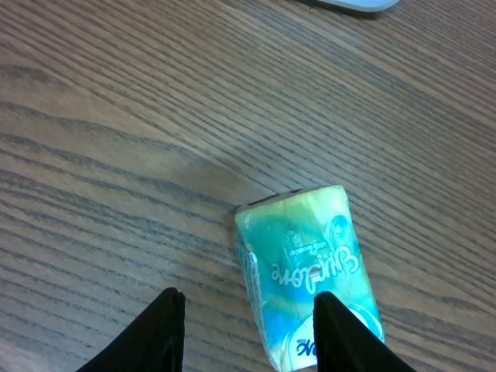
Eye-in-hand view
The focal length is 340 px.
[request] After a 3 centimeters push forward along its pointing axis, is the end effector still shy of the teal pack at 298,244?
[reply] Yes
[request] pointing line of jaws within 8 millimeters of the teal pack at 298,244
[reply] No
